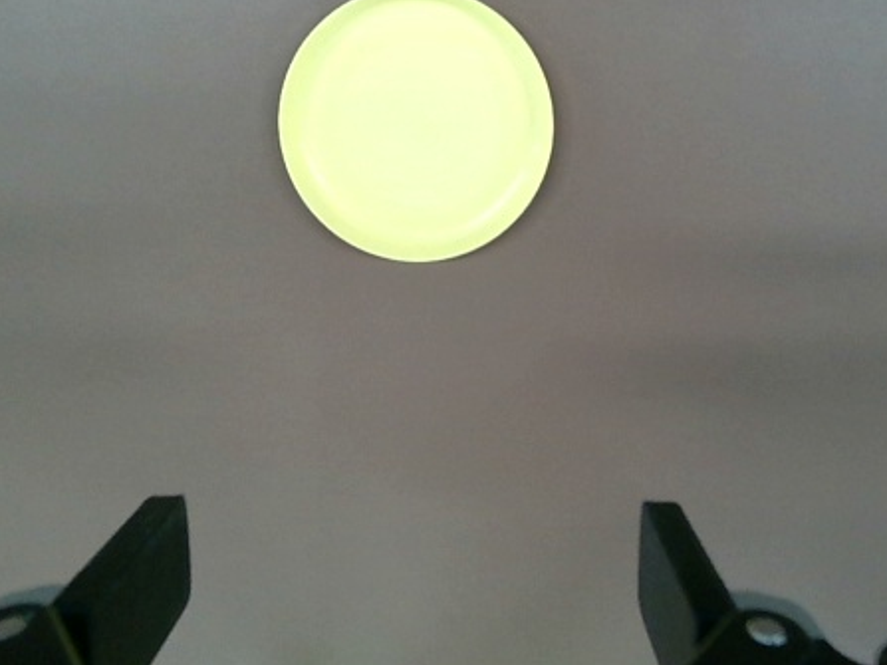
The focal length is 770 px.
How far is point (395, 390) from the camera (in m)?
0.573
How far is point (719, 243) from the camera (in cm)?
54.3
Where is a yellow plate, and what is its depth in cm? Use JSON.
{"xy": [417, 100], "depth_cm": 51.9}
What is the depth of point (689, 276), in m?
0.549
